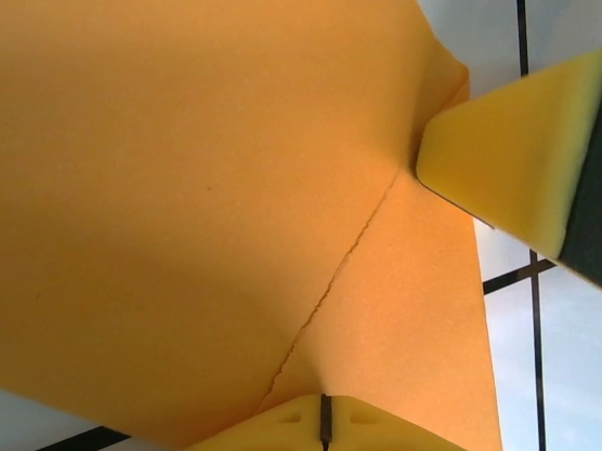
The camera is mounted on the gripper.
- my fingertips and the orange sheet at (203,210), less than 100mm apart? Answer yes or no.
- Yes.
